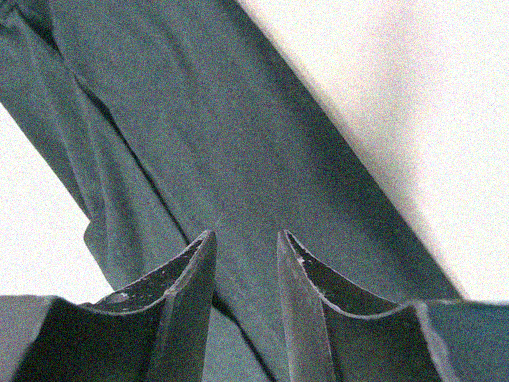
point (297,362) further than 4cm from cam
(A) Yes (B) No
(A)
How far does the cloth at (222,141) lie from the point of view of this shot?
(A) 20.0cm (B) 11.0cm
(A)
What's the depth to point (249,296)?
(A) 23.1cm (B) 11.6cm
(A)
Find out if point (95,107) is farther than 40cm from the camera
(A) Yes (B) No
(B)
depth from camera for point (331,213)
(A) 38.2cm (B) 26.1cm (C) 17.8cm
(C)
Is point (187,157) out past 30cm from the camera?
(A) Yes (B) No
(B)
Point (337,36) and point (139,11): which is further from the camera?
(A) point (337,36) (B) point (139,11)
(B)
